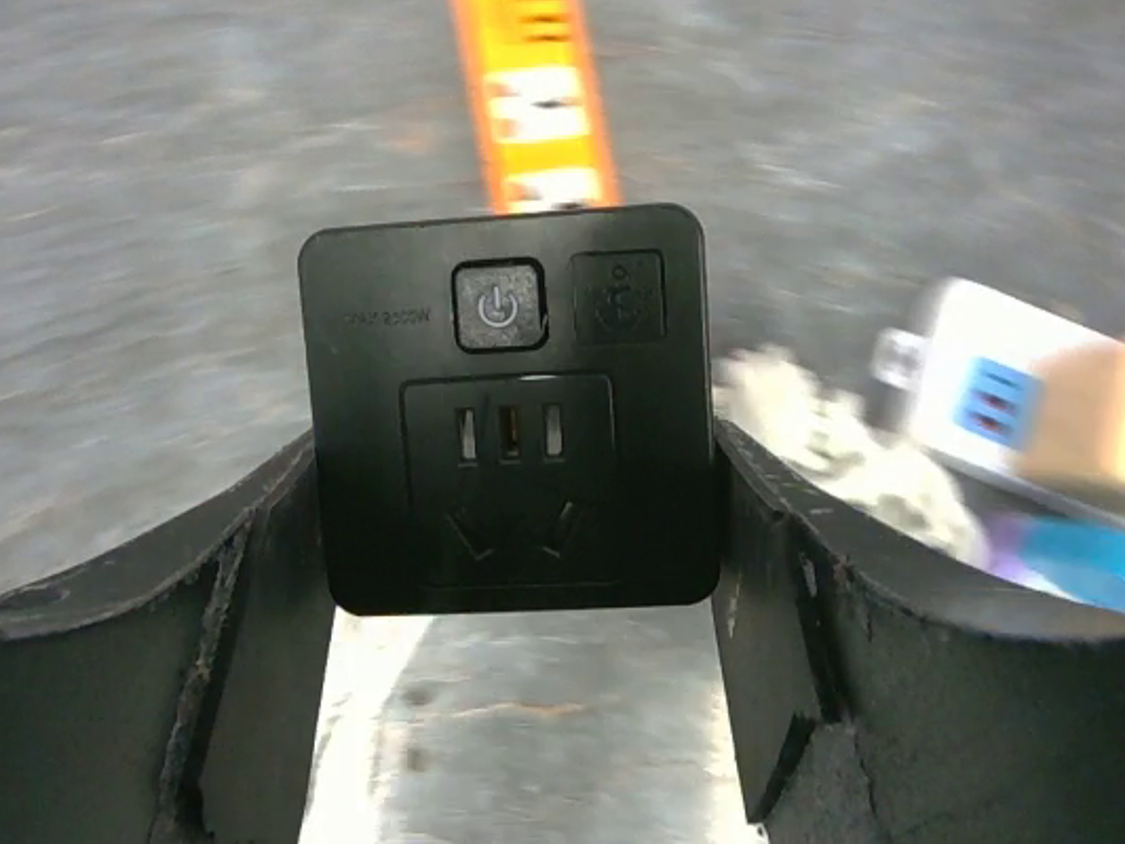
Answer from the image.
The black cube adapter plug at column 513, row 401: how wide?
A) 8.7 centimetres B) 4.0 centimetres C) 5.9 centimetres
C)

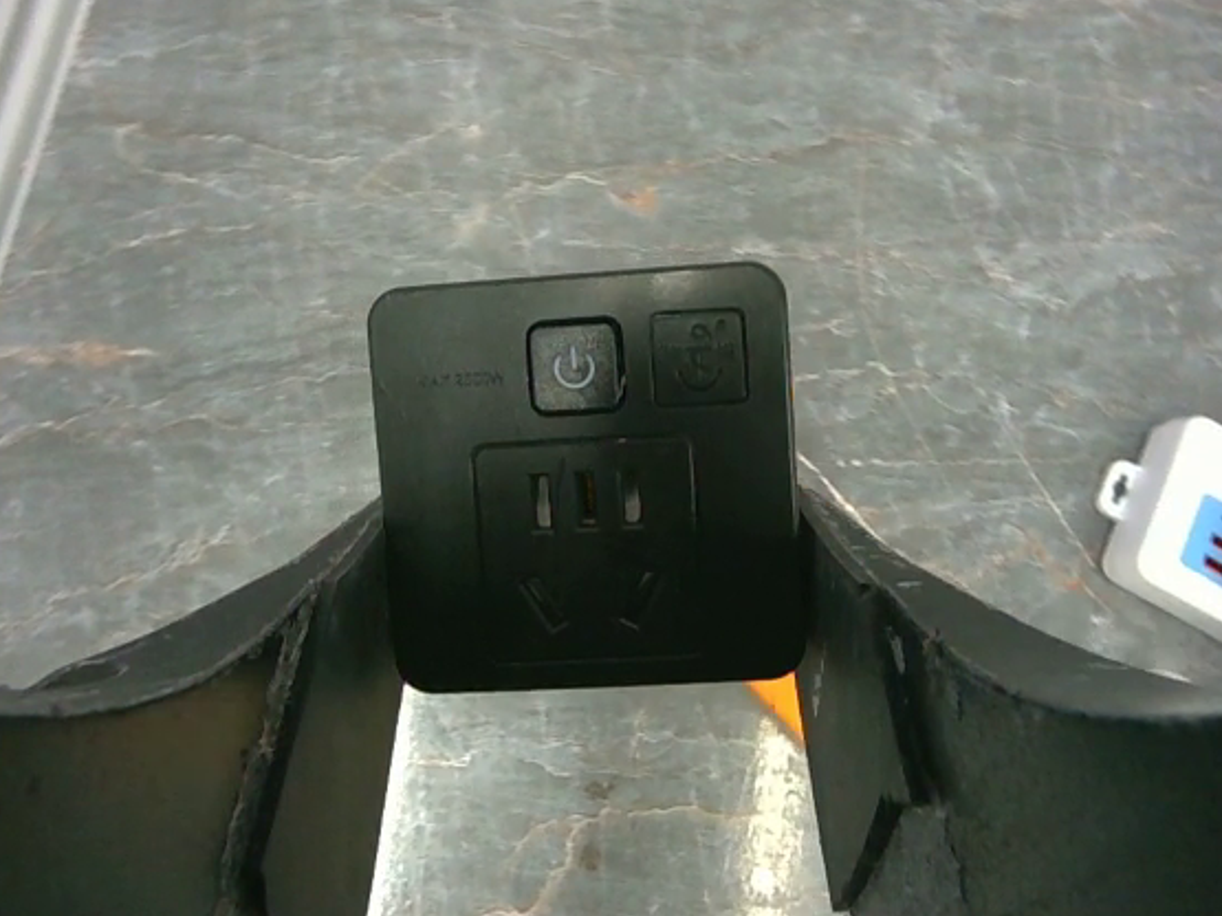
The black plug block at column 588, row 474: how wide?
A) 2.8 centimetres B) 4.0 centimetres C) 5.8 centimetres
C)

